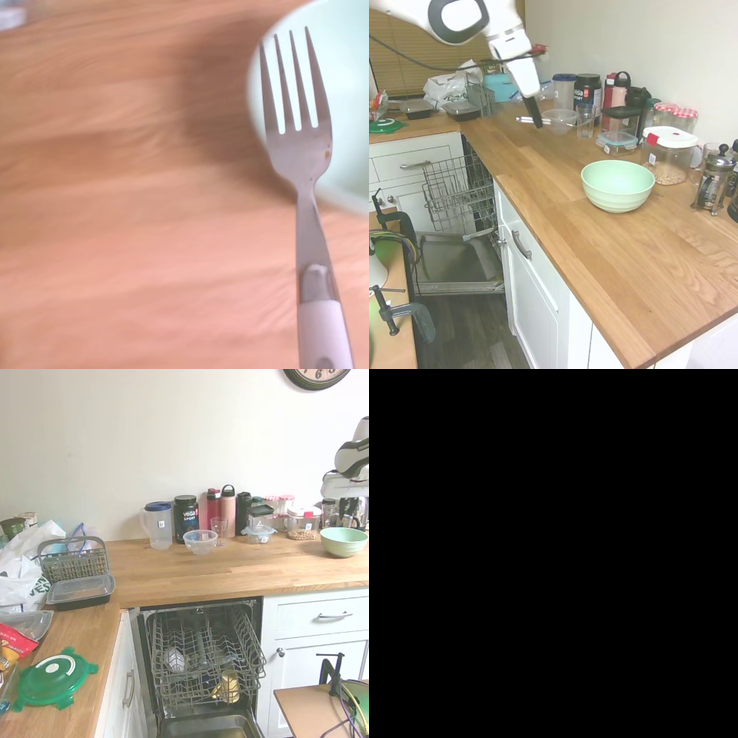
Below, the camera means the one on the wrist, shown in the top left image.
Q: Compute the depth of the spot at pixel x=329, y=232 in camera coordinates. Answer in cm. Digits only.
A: 38.0
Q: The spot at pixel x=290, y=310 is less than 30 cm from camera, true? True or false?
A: False
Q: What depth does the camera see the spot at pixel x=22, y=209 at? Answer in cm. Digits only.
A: 40.2
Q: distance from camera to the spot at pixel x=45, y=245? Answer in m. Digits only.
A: 0.390
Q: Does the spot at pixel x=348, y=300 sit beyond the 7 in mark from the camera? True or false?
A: True
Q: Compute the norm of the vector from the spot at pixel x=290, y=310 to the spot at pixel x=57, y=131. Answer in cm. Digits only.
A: 25.5
